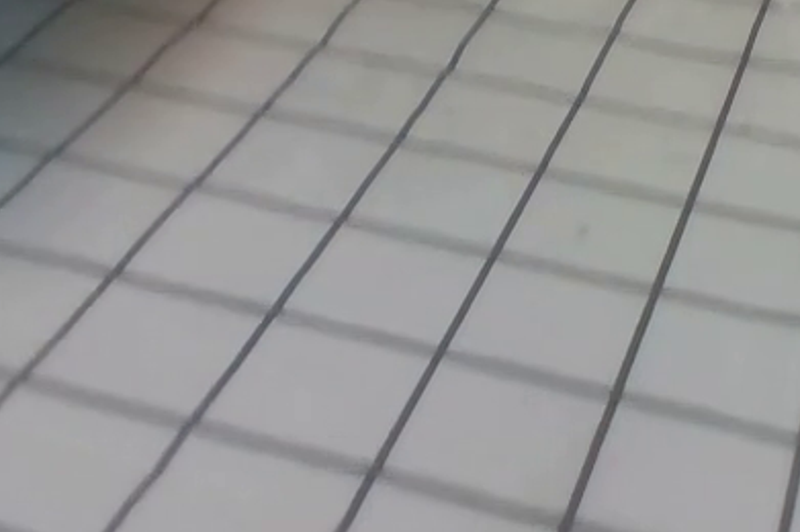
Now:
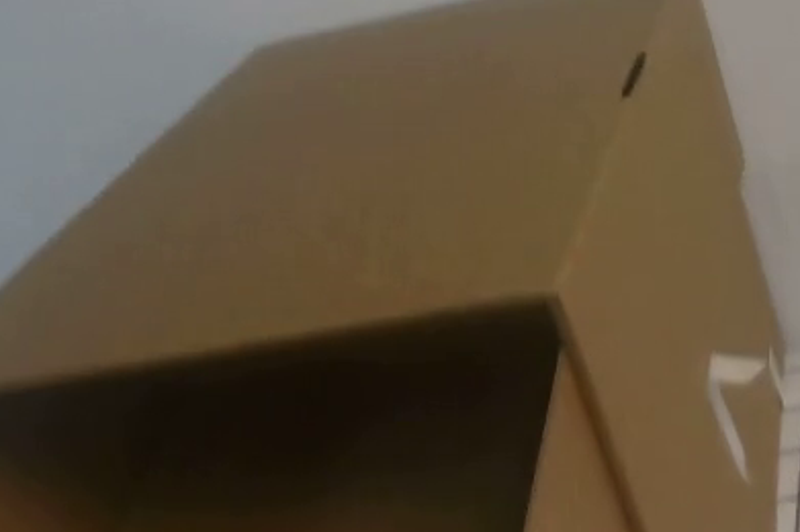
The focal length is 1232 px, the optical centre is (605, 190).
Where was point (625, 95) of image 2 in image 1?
out of view
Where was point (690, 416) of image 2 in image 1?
out of view
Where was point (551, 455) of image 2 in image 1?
out of view
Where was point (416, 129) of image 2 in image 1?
out of view
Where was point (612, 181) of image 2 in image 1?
out of view
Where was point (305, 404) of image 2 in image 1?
out of view
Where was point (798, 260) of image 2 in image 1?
out of view
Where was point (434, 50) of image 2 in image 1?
out of view
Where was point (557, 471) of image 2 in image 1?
out of view
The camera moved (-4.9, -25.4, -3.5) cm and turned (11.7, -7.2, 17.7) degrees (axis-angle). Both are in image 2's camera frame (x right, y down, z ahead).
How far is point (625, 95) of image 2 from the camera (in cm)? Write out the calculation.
Same point in image 1: out of view, so can't triangulate
Depth by eye ≈ 52.2 cm
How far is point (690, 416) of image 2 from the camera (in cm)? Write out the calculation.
Same point in image 1: out of view, so can't triangulate
Depth by eye ≈ 52.8 cm
